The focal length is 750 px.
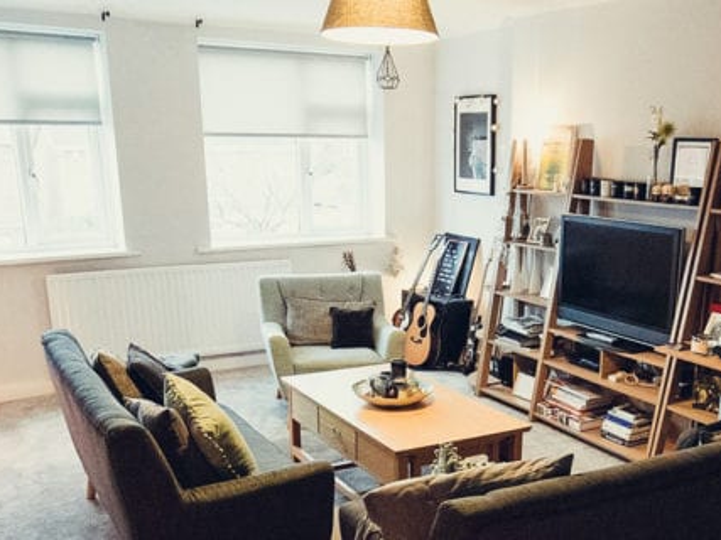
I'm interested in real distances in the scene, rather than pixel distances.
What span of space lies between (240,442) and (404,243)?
10.8ft

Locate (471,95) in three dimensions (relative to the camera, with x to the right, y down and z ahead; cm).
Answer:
(75, -117, 493)

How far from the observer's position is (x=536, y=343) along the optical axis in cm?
412

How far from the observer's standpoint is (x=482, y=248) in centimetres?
505

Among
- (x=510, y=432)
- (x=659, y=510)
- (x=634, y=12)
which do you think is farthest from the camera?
(x=634, y=12)

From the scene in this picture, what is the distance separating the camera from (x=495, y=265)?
15.5 ft

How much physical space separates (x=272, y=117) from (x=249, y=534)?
10.8 feet

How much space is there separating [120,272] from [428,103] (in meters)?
2.38

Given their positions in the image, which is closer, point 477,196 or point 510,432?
point 510,432

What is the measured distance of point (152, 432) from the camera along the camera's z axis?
2.23 metres

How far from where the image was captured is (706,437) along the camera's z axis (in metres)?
2.14

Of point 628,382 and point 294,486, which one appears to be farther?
point 628,382

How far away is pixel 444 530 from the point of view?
5.12 ft

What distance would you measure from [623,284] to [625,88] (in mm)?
996

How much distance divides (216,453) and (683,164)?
2.41 metres

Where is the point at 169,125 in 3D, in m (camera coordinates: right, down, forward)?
(-1.15, -0.88, 4.68)

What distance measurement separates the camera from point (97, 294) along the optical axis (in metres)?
4.61

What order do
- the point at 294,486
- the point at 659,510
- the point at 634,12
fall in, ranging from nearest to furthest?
the point at 659,510 < the point at 294,486 < the point at 634,12

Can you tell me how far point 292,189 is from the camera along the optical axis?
5.34 m

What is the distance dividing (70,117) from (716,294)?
3667 mm

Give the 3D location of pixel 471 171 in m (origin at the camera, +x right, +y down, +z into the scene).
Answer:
(0.77, -0.67, 5.04)

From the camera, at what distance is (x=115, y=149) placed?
15.0 ft

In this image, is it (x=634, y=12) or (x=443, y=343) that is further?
(x=443, y=343)
